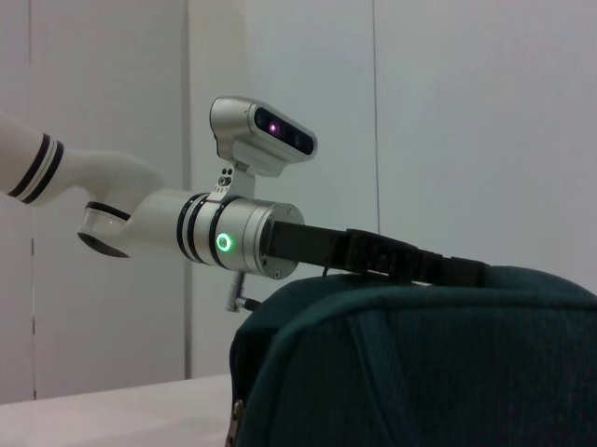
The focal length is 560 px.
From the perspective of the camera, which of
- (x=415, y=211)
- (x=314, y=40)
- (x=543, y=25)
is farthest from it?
(x=314, y=40)

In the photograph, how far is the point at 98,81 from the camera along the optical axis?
50.24 inches

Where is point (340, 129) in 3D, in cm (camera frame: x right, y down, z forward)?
(5.1, -13.8, 80.6)

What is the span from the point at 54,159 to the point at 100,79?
3.012 ft

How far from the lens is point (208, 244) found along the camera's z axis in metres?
0.42

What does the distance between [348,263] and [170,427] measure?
1.243 ft

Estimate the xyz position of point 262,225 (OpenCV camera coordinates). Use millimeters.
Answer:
(-30, 0, 392)

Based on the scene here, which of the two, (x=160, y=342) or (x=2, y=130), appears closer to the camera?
(x=2, y=130)

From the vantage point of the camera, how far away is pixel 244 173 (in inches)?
17.63

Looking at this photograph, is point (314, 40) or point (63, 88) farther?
point (63, 88)

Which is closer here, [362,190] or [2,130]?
[2,130]

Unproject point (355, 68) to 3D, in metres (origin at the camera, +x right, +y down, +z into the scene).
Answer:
(0.069, -0.215, 0.772)

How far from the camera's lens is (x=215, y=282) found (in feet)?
4.03

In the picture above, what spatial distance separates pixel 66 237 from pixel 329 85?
0.73 m

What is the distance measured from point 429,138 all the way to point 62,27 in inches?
37.66

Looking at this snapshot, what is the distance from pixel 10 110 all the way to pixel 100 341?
532mm

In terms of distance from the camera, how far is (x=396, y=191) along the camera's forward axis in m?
0.71

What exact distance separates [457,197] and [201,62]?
0.83 meters

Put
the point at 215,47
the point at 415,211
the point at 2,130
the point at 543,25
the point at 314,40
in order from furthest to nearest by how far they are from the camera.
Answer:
the point at 215,47 > the point at 314,40 > the point at 415,211 > the point at 543,25 > the point at 2,130

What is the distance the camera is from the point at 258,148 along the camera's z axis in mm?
437

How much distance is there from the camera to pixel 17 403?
69.2 cm

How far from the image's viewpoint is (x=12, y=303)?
1.19m

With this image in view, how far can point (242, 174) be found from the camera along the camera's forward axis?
447mm
